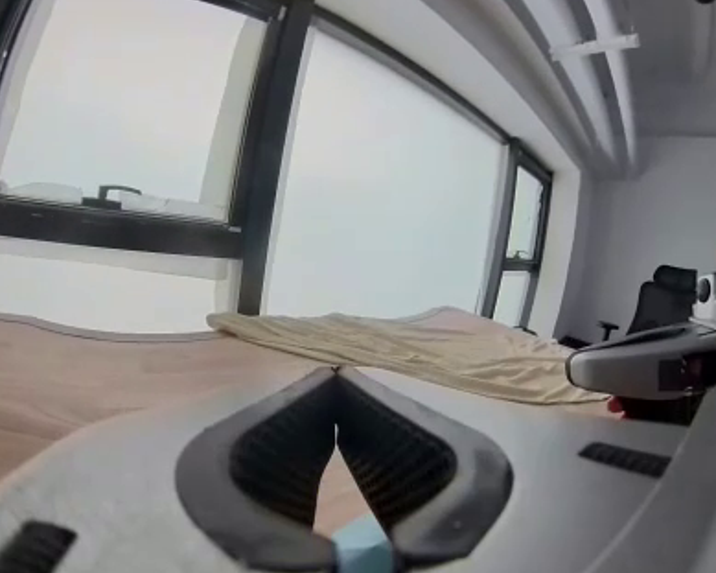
Depth to the spot at pixel (197, 34), please. Tell me briefly. The depth is 55 centimeters.
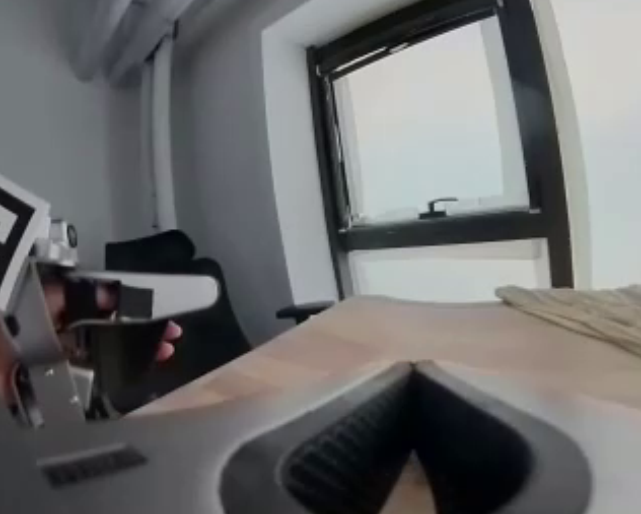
Depth to the spot at pixel (400, 244), please. Tell me briefly. The depth is 121 centimeters.
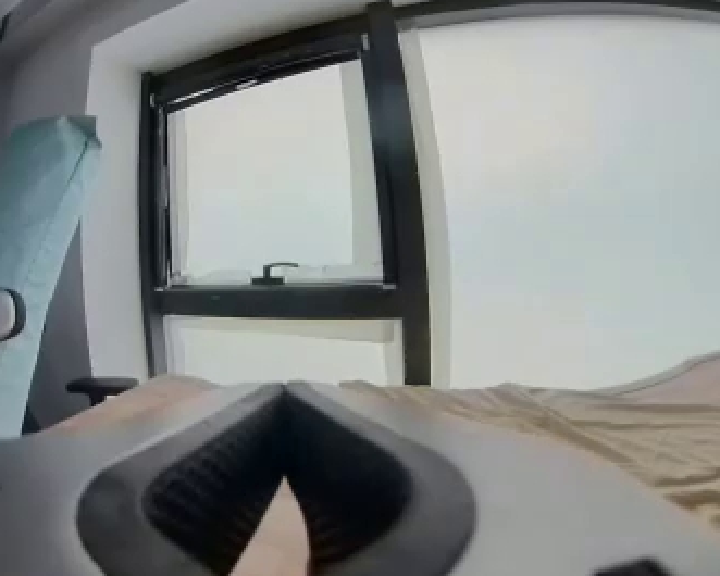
Depth to the spot at pixel (566, 111), please. Tell me briefly. The depth is 88 centimeters.
